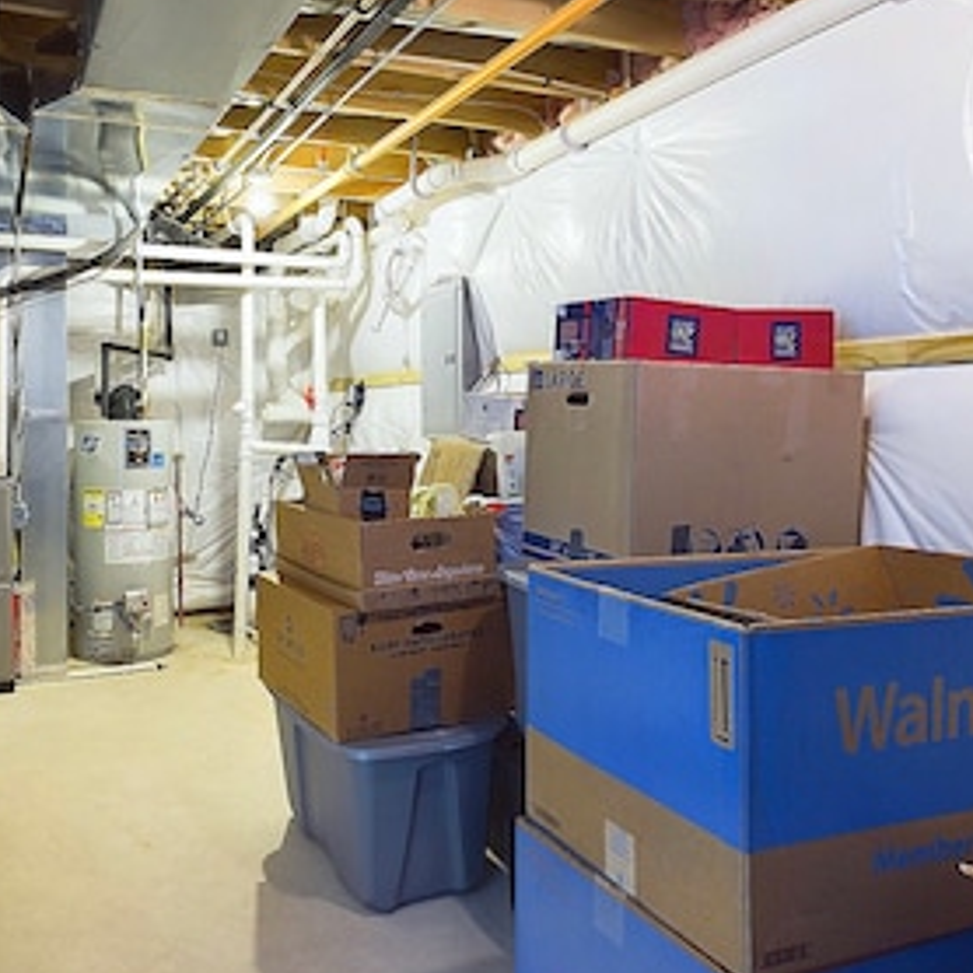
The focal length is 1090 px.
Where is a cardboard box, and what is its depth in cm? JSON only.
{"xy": [845, 740], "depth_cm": 101.0}
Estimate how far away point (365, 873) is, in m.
1.58
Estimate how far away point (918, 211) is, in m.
1.49
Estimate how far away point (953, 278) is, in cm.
144.8
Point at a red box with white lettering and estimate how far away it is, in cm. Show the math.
Pixel: (694, 334)
Edge pixels: (558, 327), (834, 341)
Apparent span = sqrt((834 - 558)^2 + (341 - 327)^2) = 276 px
Physical span ≈ 39.4 cm
Distance = focal length * physical span / apparent span = 1090 * 39.4 / 276 = 155.6 cm
